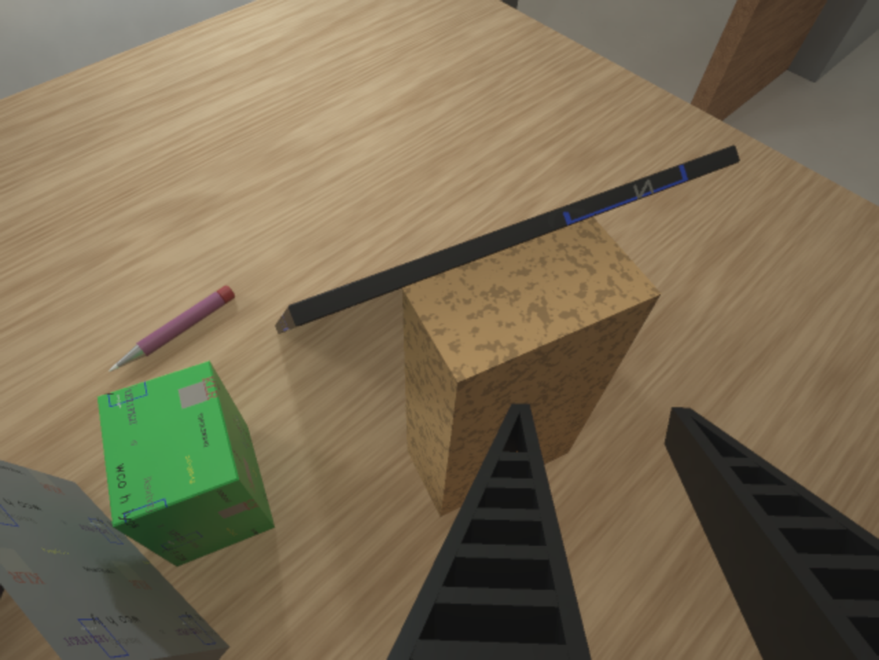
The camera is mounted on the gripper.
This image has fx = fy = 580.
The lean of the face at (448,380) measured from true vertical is 1 degree.
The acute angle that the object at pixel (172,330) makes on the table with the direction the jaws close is 48 degrees.
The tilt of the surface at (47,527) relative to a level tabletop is 80 degrees.
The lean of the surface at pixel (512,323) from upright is 90 degrees.
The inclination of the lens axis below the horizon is 56 degrees.
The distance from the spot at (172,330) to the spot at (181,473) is 0.149 m.
